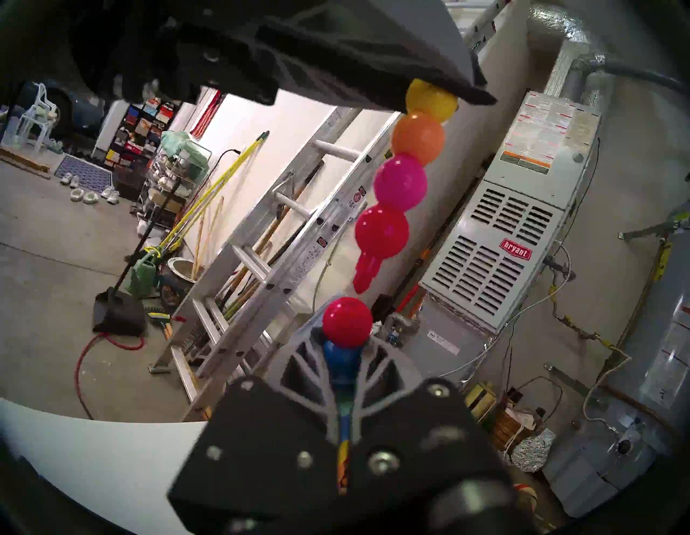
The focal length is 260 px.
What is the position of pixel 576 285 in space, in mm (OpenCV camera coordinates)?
(1332, 138, 1295)

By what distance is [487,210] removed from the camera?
1000 millimetres

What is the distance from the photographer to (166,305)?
5.401 feet

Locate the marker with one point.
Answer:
[399, 179]

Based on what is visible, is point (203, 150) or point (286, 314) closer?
point (286, 314)

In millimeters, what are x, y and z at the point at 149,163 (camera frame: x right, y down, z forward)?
(-3257, -1672, 4042)

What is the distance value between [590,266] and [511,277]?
35.04 inches

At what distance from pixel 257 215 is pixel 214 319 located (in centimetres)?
50.2

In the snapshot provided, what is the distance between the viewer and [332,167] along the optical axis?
4.931 feet

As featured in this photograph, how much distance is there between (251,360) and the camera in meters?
1.255

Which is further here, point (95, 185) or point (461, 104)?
point (95, 185)

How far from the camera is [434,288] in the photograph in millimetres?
1048

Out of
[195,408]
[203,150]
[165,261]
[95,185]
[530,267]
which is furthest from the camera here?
[95,185]

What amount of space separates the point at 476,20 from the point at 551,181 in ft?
2.912

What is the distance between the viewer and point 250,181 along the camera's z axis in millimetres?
1963

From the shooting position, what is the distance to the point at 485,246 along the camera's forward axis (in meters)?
0.973

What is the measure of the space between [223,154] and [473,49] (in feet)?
6.761

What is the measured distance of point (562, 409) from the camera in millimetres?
1038
